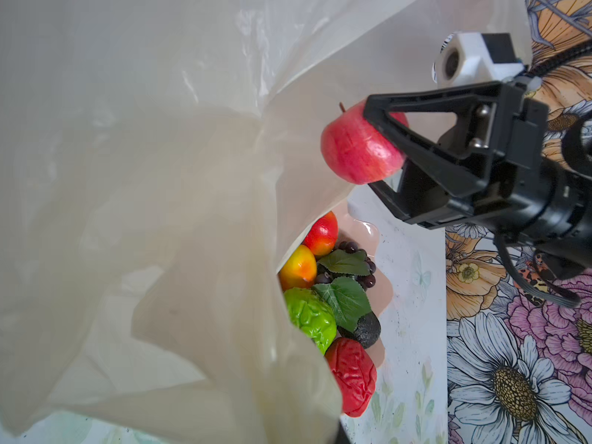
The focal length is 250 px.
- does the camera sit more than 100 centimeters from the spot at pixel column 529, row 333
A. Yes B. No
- B
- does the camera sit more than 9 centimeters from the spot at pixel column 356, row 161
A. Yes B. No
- A
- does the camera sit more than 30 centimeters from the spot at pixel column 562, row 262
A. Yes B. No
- B
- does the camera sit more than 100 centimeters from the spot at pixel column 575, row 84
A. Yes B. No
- B
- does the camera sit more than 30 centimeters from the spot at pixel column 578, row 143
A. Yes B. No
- B
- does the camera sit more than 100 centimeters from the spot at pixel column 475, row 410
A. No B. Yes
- A
